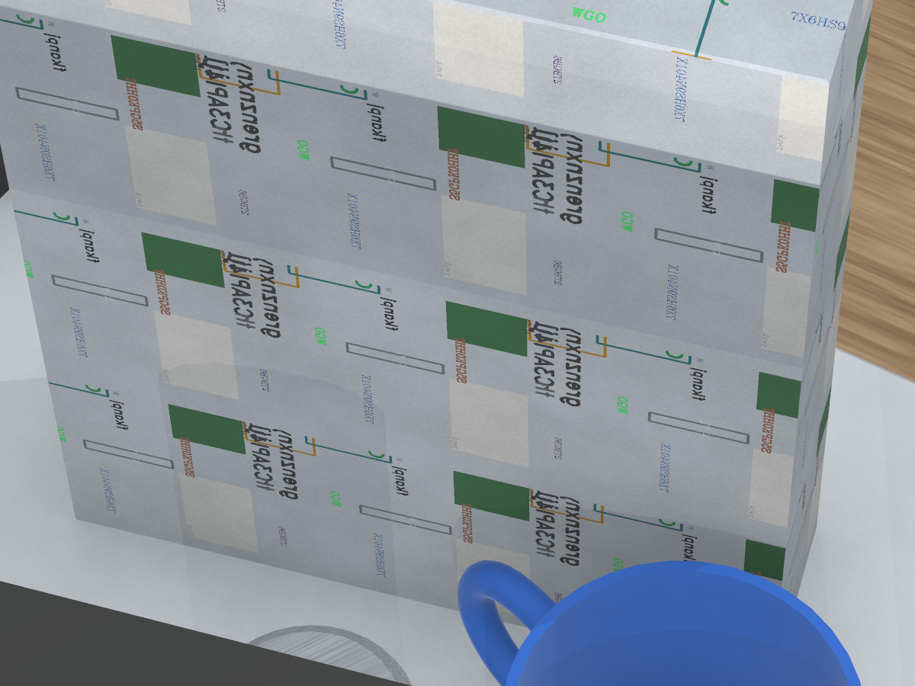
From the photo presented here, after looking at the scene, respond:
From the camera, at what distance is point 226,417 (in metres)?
1.031

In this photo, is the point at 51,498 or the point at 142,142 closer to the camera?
the point at 142,142

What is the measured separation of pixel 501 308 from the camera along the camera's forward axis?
950 millimetres

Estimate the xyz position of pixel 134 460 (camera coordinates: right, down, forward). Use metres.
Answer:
(-0.089, 0.032, 1.064)

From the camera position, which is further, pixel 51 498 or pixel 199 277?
pixel 51 498

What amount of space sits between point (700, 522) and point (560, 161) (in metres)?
0.149

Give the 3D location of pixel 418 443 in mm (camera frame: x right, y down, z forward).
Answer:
(-10, 26, 1014)

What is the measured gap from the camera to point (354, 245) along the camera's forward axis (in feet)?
3.103

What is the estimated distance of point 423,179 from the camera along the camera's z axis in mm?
914

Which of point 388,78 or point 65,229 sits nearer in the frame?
point 388,78

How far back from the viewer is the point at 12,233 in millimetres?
1159

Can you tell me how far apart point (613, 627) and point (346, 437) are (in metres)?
0.086

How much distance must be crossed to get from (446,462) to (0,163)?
8.10 inches

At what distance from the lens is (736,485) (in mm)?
987

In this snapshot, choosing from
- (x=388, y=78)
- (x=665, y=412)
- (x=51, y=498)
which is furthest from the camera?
(x=51, y=498)

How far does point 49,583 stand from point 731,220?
283 mm

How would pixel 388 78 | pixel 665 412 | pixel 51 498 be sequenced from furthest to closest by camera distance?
pixel 51 498 > pixel 665 412 > pixel 388 78

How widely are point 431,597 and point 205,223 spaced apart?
16.9 centimetres

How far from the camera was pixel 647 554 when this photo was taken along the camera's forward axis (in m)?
1.027

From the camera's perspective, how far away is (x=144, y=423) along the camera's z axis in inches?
41.18

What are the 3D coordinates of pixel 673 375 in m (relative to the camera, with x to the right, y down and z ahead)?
(0.053, 0.008, 0.953)

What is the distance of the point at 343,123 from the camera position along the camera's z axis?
2.969ft

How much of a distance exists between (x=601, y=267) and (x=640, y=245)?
1.6 cm
